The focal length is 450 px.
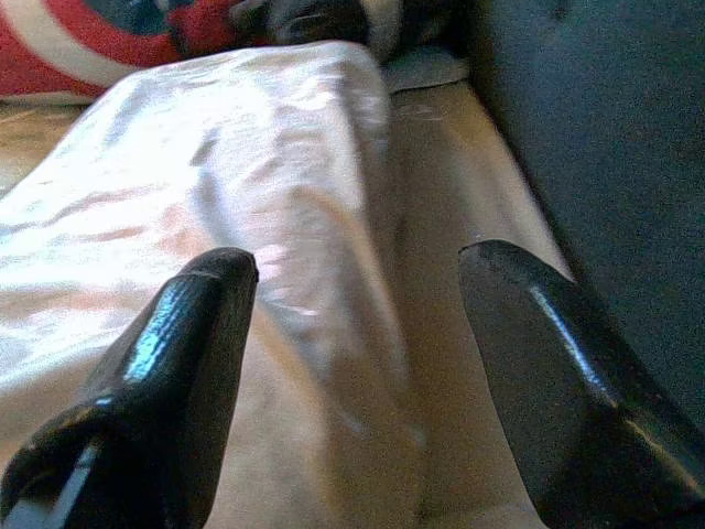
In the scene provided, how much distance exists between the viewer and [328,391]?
22.0cm

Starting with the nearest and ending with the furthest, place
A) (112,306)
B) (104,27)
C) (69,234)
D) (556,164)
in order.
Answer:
(112,306)
(69,234)
(556,164)
(104,27)

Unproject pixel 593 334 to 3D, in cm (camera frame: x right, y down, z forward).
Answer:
(3.6, 1.1, 6.4)

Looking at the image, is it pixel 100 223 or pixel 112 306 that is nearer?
pixel 112 306

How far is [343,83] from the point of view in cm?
45.5

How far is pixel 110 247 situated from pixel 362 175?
0.636 ft

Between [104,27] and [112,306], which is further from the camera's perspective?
[104,27]

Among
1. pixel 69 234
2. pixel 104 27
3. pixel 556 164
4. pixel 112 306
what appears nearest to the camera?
pixel 112 306

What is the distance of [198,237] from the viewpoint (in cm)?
31.0

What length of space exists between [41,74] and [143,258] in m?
0.53

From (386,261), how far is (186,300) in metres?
0.25

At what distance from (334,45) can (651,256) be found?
1.345ft

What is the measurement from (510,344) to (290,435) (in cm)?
15.2

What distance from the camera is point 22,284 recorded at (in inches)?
12.09

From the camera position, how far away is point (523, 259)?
0.270ft

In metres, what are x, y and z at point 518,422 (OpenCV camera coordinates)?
(0.030, 0.029, 0.078)

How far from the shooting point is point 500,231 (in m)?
0.47

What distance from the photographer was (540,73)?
45.5cm

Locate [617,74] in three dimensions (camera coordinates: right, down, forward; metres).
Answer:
(0.203, -0.139, 0.328)

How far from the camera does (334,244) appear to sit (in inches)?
11.60

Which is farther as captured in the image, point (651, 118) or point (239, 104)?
point (239, 104)

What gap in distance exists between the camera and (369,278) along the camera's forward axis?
0.936 feet

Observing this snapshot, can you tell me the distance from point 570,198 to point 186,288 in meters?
0.42
